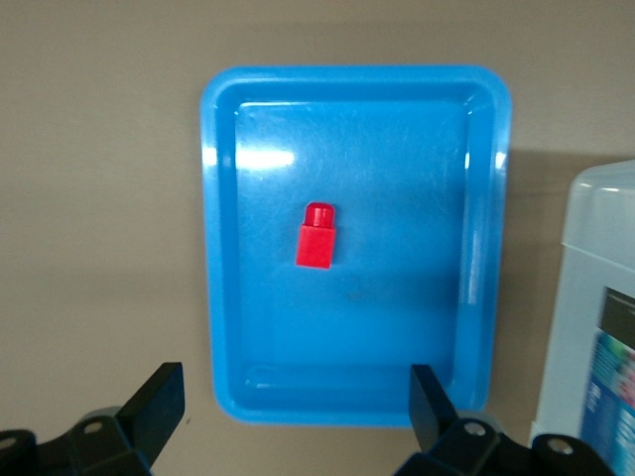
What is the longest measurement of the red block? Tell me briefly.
Looks like 2.3in.
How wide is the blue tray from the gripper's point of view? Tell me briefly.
The blue tray: about 10.4in.
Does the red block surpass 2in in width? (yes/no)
no
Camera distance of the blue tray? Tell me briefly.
About 13.8in.
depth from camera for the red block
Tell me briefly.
13.3in.
